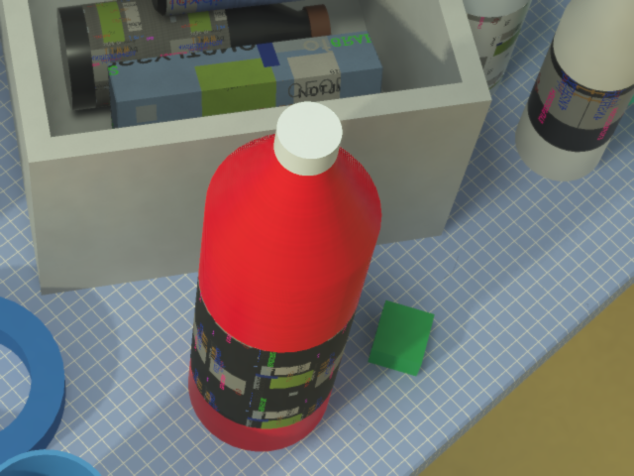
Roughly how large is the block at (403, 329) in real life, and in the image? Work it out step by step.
True size ≈ 4.0 cm
Edge pixels: (392, 369), (410, 307)
Size in pixels = √((410 − 392)² + (369 − 307)²) = 65 px
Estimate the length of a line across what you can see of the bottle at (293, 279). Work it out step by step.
True size ≈ 8.6 cm
Edge pixels: (200, 252), (358, 299)
Size in pixels = √((358 − 200)² + (299 − 252)²) = 165 px
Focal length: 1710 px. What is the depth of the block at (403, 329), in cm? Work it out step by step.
Depth = focal length × true size / size in pixels = 1710 × 4.0 / 65 = 105.2 cm
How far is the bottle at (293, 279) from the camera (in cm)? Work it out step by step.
Depth = focal length × true size / size in pixels = 1710 × 8.6 / 165 = 89.1 cm
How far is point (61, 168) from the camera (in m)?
0.93
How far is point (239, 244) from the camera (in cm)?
82.3
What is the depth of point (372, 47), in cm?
105.9
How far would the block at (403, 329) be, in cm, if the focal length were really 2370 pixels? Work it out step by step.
Depth = focal length × true size / size in pixels = 2370 × 4.0 / 65 = 145.8 cm
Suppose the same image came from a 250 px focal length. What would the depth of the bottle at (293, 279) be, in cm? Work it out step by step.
Depth = focal length × true size / size in pixels = 250 × 8.6 / 165 = 13.0 cm
